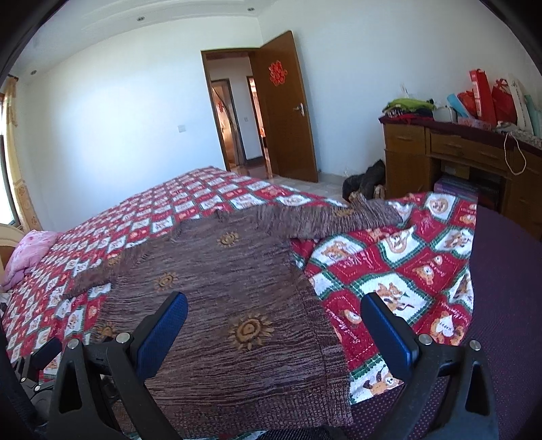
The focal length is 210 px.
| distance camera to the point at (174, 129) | 205 cm. |
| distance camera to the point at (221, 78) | 334 cm. |
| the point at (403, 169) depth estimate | 104 cm. |
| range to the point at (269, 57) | 198 cm. |
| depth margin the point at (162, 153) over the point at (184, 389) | 190 cm. |
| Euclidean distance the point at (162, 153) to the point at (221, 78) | 262 cm. |
